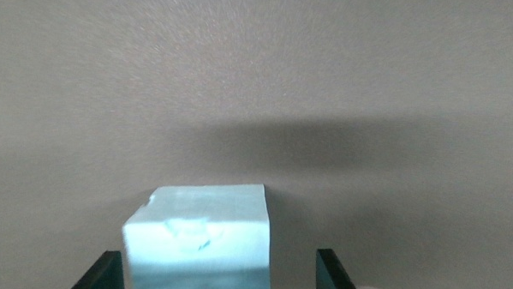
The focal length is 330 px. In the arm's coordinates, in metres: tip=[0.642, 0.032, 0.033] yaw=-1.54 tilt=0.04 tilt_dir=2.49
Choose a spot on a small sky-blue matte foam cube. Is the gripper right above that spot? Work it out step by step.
Small sky-blue matte foam cube: pixel (200, 266)
Going straight down, the gripper lands at: (220, 271)
Error right in the image ≈ -0.004 m
Error up in the image ≈ 0.019 m
Image right, in the arm's axes = (cos(yaw), sin(yaw)) = (cos(-1.54), sin(-1.54)) = (0.031, -1.000)
Image up, in the arm's axes = (-sin(yaw), cos(yaw)) = (1.000, 0.031)
Move = error right · image right + error up · image up = -0.004 · (0.031, -1.000) + 0.019 · (1.000, 0.031) = (0.019, 0.005) m
New position = tip + move = (0.642, 0.032) + (0.019, 0.005) = (0.661, 0.037) m
Length of the move = √(0.019² + 0.005²) = 0.01965 m
Lined up (within 0.02 m)? 0.01965 < 0.02, so yes
